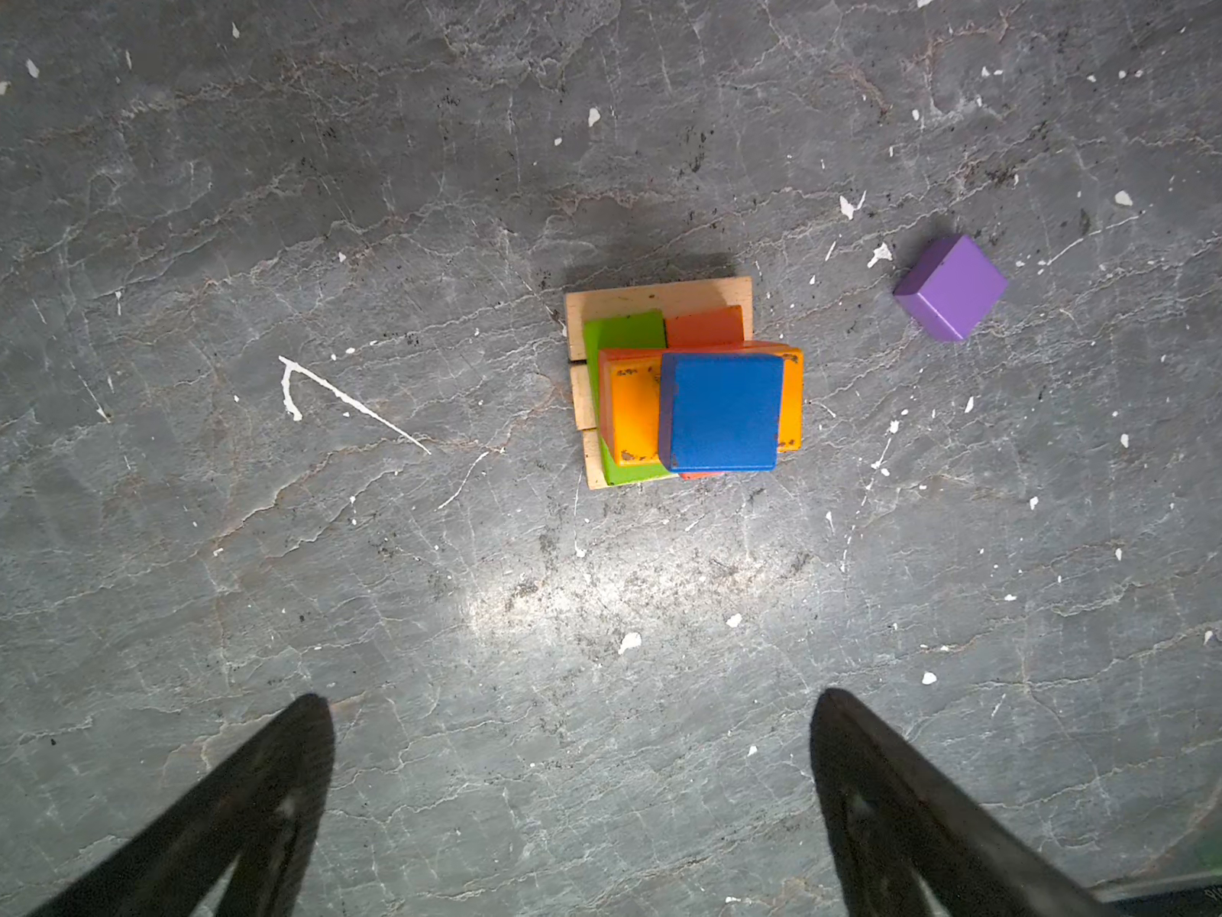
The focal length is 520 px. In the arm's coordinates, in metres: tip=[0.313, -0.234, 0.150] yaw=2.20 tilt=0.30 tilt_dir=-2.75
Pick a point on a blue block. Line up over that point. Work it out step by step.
Blue block: at (720, 390)
Spot straight below the gripper: (547, 498)
Error right in the image ≈ 0.044 m
Error up in the image ≈ 0.053 m
Image right, in the arm's axes = (cos(yaw), sin(yaw)) = (cos(2.20), sin(2.20)) = (-0.589, 0.808)
Image up, in the arm's axes = (-sin(yaw), cos(yaw)) = (-0.808, -0.589)
Move = error right * image right + error up * image up = 0.044 * (-0.589, 0.808) + 0.053 * (-0.808, -0.589) = (-0.069, 0.004) m
Goal = tip + move = (0.313, -0.234) + (-0.069, 0.004) = (0.244, -0.230) m
Length of the move = sqrt((-0.069)^2 + 0.004^2) = 0.069 m
Lined up before moving (within 0.02 m)? 0.069 >= 0.02, so no
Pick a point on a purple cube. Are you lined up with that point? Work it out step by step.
Purple cube: at (954, 284)
Spot straight below the gripper: (547, 498)
Error right in the image ≈ 0.167 m
Error up in the image ≈ 0.085 m
Image right, in the arm's axes = (cos(yaw), sin(yaw)) = (cos(2.20), sin(2.20)) = (-0.589, 0.808)
Image up, in the arm's axes = (-sin(yaw), cos(yaw)) = (-0.808, -0.589)
Move = error right * image right + error up * image up = 0.167 * (-0.589, 0.808) + 0.085 * (-0.808, -0.589) = (-0.167, 0.085) m
Goal = tip + move = (0.313, -0.234) + (-0.167, 0.085) = (0.146, -0.149) m
Length of the move = sqrt((-0.167)^2 + 0.085^2) = 0.187 m
Lined up (within 0.02 m)? 0.187 >= 0.02, so no
